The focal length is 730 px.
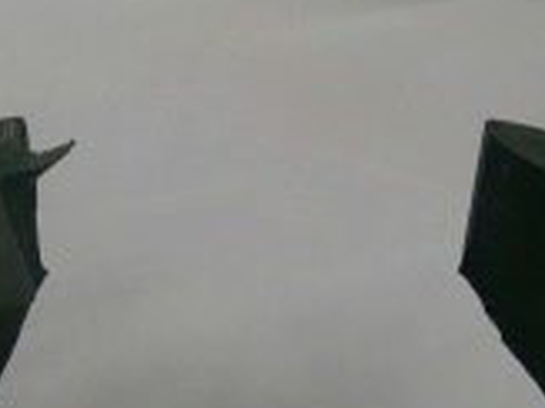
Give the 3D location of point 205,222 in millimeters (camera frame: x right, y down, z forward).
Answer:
(-17, 4, 176)

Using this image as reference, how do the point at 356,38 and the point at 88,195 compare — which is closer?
the point at 88,195

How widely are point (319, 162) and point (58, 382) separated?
0.09 m

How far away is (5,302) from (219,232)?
0.09m

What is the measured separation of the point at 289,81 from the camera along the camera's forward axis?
0.22 metres

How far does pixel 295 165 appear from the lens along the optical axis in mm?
195

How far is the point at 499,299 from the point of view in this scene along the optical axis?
0.342ft

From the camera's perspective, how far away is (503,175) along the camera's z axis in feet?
0.33

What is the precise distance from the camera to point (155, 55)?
0.22 meters

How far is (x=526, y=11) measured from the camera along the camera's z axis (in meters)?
0.27

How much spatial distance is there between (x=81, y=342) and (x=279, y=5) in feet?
0.48

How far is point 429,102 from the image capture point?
0.733 ft

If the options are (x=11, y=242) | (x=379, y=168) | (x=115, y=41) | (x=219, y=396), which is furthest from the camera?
(x=115, y=41)

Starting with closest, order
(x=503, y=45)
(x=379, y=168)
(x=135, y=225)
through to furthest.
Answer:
(x=135, y=225)
(x=379, y=168)
(x=503, y=45)

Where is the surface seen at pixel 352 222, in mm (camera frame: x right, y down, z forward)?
(20, 5, 184)

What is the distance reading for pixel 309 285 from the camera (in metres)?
0.17

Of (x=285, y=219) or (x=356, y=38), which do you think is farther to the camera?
(x=356, y=38)

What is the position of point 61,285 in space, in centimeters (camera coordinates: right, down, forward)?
(-4.7, 1.8, 15.7)

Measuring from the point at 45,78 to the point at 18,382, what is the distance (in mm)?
98

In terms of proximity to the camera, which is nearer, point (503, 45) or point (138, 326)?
point (138, 326)

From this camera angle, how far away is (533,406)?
0.508 feet

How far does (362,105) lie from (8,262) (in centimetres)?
14.5

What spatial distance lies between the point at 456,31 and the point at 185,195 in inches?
4.90
